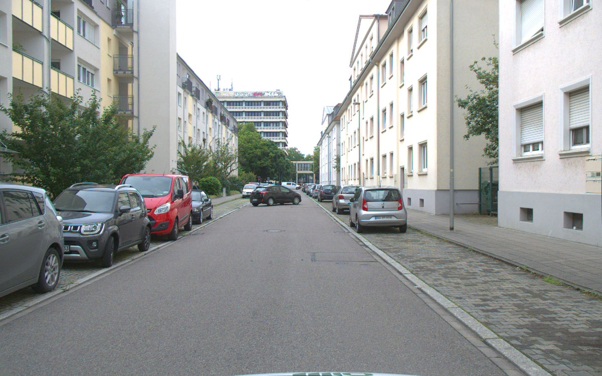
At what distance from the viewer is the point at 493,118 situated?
62.3 ft

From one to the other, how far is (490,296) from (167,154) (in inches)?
1279

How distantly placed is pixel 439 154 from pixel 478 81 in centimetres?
358

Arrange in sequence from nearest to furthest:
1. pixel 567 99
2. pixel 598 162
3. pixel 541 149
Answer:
pixel 598 162, pixel 567 99, pixel 541 149

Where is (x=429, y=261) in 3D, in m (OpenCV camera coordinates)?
(2.47, 1.47, 10.16)

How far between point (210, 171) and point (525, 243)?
165 ft

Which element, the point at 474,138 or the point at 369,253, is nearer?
the point at 369,253

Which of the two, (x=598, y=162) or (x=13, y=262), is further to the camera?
(x=598, y=162)

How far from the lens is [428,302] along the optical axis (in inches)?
265

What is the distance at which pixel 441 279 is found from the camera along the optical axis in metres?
8.29

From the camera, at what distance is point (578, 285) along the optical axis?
7436mm

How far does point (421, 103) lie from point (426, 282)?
1902 cm

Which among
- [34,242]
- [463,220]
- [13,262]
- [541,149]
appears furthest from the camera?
[463,220]

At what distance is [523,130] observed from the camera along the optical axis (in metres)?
15.0

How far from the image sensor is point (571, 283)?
7.63 metres

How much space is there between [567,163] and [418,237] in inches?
174

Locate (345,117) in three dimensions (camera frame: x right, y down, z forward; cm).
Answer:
(475, -773, 6138)

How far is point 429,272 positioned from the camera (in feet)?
29.1

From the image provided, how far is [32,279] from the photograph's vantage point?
285 inches

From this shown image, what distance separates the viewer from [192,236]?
16.0 meters

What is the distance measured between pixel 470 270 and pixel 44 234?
22.9ft

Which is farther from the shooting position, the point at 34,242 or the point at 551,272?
the point at 551,272

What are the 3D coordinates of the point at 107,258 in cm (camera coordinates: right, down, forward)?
(-392, 137, 997)
